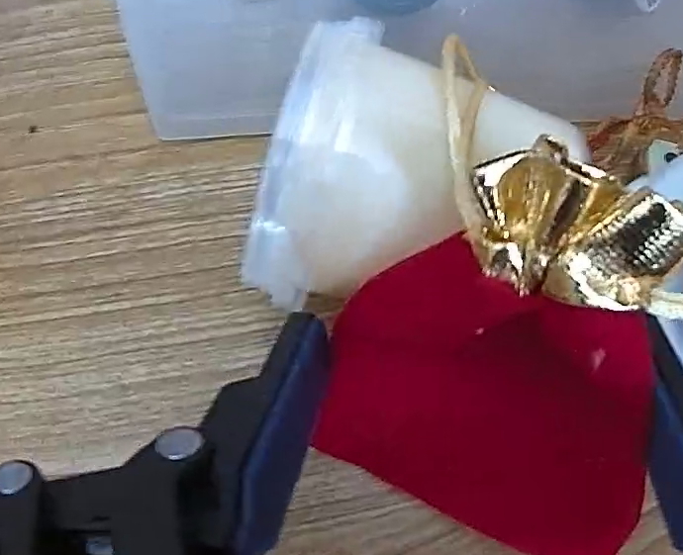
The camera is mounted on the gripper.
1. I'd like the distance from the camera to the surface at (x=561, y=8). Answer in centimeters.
14.7cm
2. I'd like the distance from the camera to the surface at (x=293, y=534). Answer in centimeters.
13.4cm
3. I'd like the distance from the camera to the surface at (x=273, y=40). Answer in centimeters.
15.4cm
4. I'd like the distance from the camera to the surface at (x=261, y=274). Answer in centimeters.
12.5cm
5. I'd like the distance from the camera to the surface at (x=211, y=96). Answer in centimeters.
17.2cm
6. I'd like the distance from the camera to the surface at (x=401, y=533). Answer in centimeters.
13.5cm
